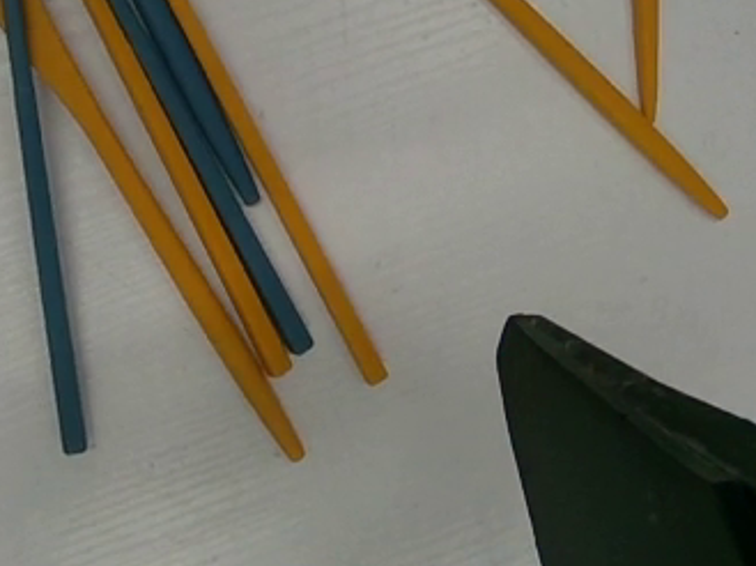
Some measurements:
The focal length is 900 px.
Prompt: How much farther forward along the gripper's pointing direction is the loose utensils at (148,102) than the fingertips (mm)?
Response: 100

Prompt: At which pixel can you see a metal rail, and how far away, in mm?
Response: Not in frame

